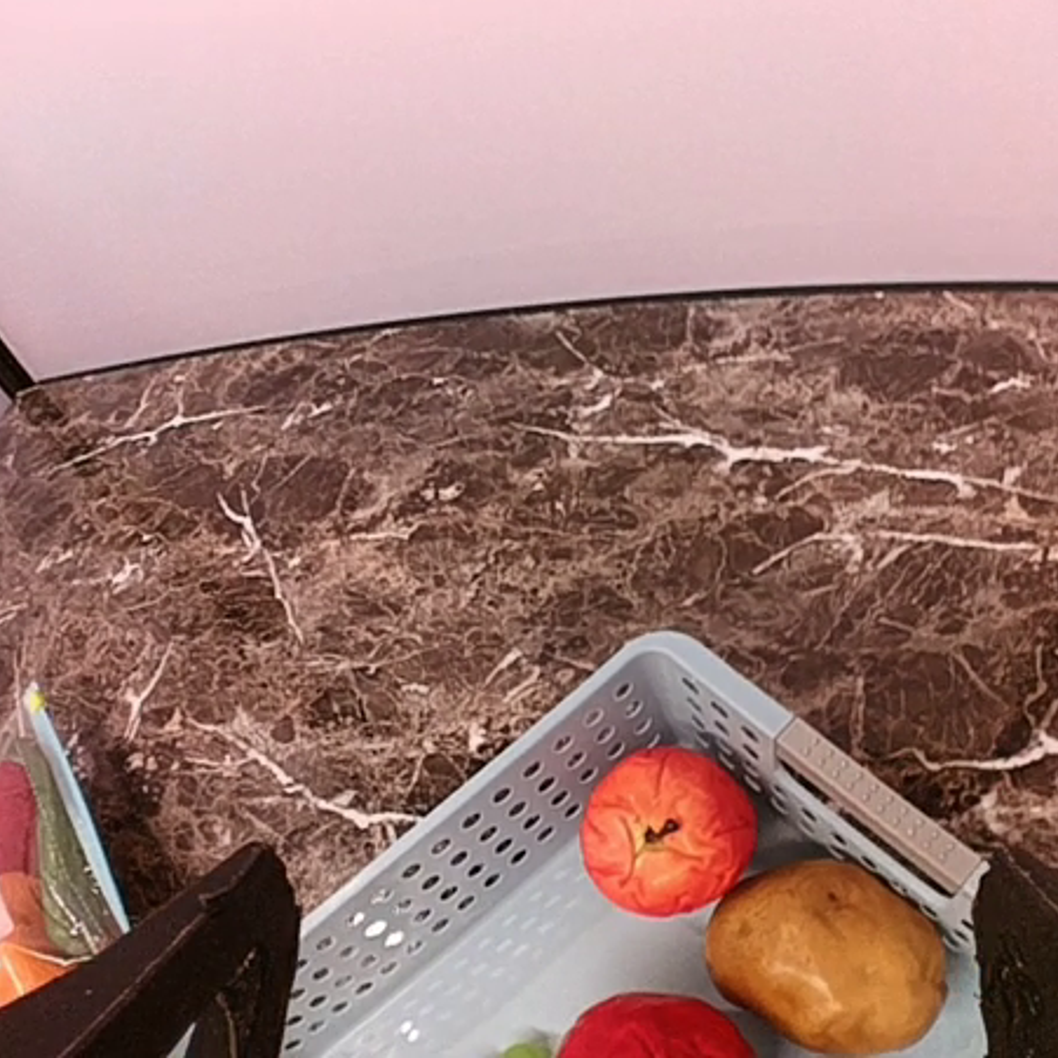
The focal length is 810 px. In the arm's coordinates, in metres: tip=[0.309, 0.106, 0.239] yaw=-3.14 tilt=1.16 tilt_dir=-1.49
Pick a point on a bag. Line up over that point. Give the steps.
Bag: at (10, 894)
Where the gripper would land: (744, 1006)
Offset right in the image ≈ -0.344 m
Offset up in the image ≈ 0.011 m
Image right, in the arm's axes = (cos(yaw), sin(yaw)) = (cos(-3.14), sin(-3.14)) = (-1.000, -0.002)
Image up, in the arm's axes = (-sin(yaw), cos(yaw)) = (0.002, -1.000)
Move = offset right × image right + offset up × image up = -0.344 × (-1.000, -0.002) + 0.011 × (0.002, -1.000) = (0.344, -0.010) m
Goal = tip + move = (0.309, 0.106) + (0.344, -0.010) = (0.653, 0.096) m
Length of the move = √(0.344² + (-0.010)²) = 0.344 m
Lined up before moving (within 0.02 m)? 0.344 ≥ 0.02, so no
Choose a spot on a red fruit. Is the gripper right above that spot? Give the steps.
Red fruit: at (667, 824)
Where the gripper would land: (744, 1006)
Offset right in the image ≈ -0.021 m
Offset up in the image ≈ 0.062 m
Image right, in the arm's axes = (cos(yaw), sin(yaw)) = (cos(-3.14), sin(-3.14)) = (-1.000, -0.002)
Image up, in the arm's axes = (-sin(yaw), cos(yaw)) = (0.002, -1.000)
Move = offset right × image right + offset up × image up = -0.021 × (-1.000, -0.002) + 0.062 × (0.002, -1.000) = (0.021, -0.062) m
Goal = tip + move = (0.309, 0.106) + (0.021, -0.062) = (0.330, 0.044) m
Length of the move = √(0.021² + (-0.062)²) = 0.065 m
Lined up (within 0.02 m)? 0.065 ≥ 0.02, so no
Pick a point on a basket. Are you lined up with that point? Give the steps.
Basket: at (475, 939)
Where the gripper would land: (744, 1006)
Offset right in the image ≈ -0.115 m
Offset up in the image ≈ 0.032 m
Image right, in the arm's axes = (cos(yaw), sin(yaw)) = (cos(-3.14), sin(-3.14)) = (-1.000, -0.002)
Image up, in the arm's axes = (-sin(yaw), cos(yaw)) = (0.002, -1.000)
Move = offset right × image right + offset up × image up = -0.115 × (-1.000, -0.002) + 0.032 × (0.002, -1.000) = (0.115, -0.032) m
Goal = tip + move = (0.309, 0.106) + (0.115, -0.032) = (0.424, 0.074) m
Length of the move = √(0.115² + (-0.032)²) = 0.119 m
Lined up (within 0.02 m)? 0.119 ≥ 0.02, so no
